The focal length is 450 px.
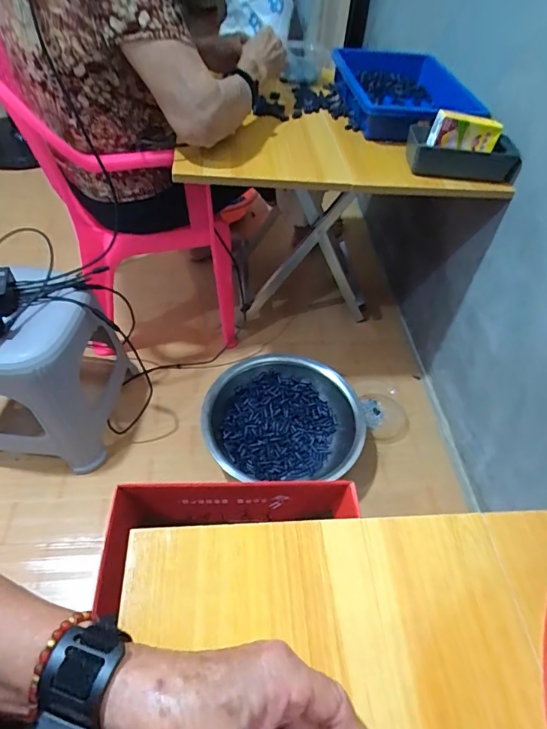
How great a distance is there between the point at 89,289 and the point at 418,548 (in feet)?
2.452

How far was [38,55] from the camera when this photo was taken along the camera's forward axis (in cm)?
64.9

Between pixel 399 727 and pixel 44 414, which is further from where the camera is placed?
pixel 44 414

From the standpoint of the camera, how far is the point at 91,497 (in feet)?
2.923

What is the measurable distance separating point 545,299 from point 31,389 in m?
0.888

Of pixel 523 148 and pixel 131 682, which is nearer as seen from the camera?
pixel 131 682

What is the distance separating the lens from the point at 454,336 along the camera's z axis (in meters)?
1.033

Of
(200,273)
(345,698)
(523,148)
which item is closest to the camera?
(345,698)

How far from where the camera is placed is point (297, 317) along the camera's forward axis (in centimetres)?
127.7

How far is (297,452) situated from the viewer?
3.217ft

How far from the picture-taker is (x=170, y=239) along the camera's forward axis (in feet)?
3.112

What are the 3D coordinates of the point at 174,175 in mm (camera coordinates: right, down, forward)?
(-159, -304, 716)

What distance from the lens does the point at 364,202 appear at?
156.4 cm

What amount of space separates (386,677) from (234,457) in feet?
2.163

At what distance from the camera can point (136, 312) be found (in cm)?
126.3

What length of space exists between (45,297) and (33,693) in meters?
0.717

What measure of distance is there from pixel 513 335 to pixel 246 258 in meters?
0.829

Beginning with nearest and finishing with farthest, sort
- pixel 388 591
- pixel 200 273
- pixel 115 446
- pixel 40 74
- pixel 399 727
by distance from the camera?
1. pixel 399 727
2. pixel 388 591
3. pixel 40 74
4. pixel 115 446
5. pixel 200 273

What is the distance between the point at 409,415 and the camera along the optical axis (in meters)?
1.073

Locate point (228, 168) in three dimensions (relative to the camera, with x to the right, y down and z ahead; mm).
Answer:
(-77, -333, 758)

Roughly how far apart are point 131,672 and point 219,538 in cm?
13.1

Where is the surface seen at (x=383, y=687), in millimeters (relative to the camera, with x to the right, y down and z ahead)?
(75, 220, 304)

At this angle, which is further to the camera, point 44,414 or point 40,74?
point 44,414
